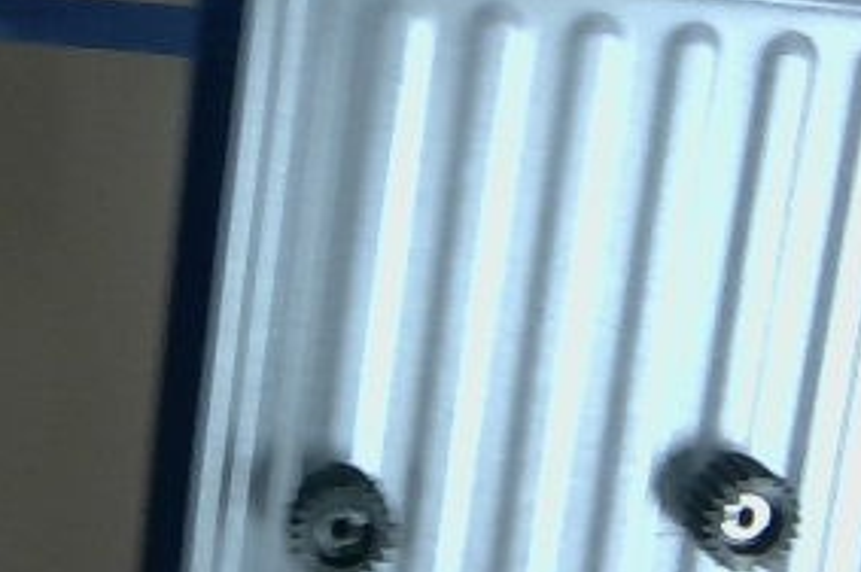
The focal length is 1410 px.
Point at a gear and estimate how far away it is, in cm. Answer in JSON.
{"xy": [339, 521], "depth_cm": 28.5}
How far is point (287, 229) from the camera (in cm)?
28.0
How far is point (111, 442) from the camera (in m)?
0.28
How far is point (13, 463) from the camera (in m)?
0.28
